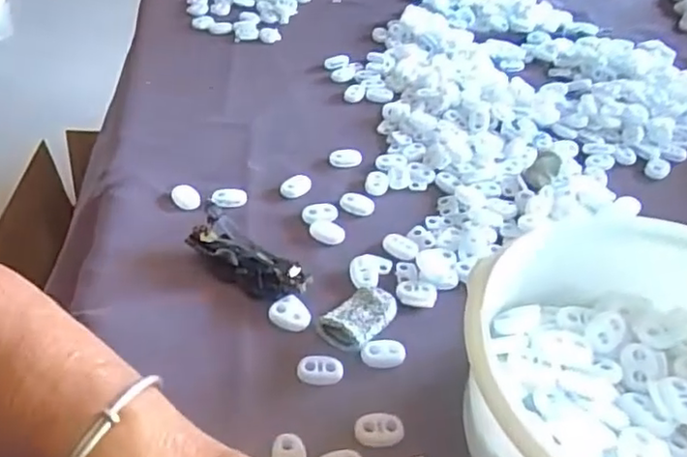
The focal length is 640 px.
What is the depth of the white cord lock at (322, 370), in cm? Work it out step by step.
Opposite edges: (296, 370), (343, 370)
Real size: about 2.4 cm
Apparent size = 343 - 296 = 47 px
Depth = focal length * real size / apparent size = 640 * 2.4 / 47 = 32.7 cm
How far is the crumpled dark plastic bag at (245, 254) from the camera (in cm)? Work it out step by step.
Opposite edges: (196, 226), (294, 294)
Real size: about 6.7 cm
Apparent size = sqrt((294 - 196)^2 + (294 - 226)^2) = 119 px
Depth = focal length * real size / apparent size = 640 * 6.7 / 119 = 36.0 cm
